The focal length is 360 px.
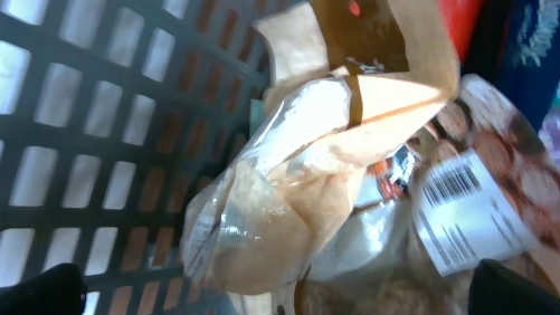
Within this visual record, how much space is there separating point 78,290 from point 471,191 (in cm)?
16.0

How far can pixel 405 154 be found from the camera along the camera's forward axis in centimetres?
18.8

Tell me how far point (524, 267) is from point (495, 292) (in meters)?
0.09

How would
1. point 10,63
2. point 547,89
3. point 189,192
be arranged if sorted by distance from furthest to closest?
1. point 189,192
2. point 547,89
3. point 10,63

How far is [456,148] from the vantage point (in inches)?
6.91

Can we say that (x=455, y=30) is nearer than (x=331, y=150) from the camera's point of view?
No

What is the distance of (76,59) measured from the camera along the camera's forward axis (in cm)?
14.8

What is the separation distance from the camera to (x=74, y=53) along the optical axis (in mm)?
146

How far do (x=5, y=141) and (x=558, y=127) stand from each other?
9.65 inches

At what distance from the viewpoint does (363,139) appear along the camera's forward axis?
0.15m

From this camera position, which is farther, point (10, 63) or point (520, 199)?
point (520, 199)

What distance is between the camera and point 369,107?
15.0cm

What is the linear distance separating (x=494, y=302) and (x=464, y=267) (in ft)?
0.29

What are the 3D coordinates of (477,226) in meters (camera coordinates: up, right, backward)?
(-0.030, 0.087, -0.166)

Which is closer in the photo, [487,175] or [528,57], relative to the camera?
[487,175]

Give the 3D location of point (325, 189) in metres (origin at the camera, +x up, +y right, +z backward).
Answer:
(-0.013, 0.019, -0.154)

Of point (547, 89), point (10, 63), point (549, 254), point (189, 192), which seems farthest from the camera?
point (189, 192)

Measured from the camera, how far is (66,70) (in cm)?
14.6

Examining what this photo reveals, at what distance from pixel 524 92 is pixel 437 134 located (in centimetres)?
5.8

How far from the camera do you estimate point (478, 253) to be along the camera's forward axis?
16.5 cm

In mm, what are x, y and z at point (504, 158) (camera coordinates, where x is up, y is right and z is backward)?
(0, 97, -165)

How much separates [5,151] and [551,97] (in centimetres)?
24.6

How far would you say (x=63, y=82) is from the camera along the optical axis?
0.14 metres
